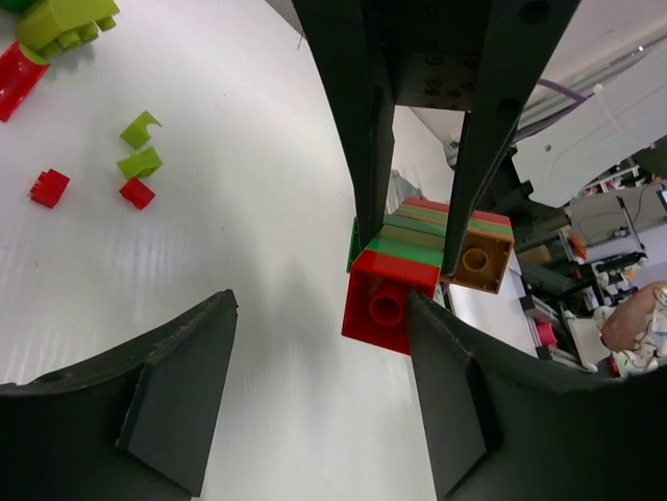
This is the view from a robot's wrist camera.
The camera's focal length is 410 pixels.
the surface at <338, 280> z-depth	0.364 meters
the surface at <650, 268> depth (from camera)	2.605 meters
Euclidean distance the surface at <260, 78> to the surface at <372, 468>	0.352 meters
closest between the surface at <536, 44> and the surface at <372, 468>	The surface at <536, 44>
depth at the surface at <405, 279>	0.147 meters
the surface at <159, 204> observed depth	0.245 meters
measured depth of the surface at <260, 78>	0.386 meters
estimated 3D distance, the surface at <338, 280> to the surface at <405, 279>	0.219 meters
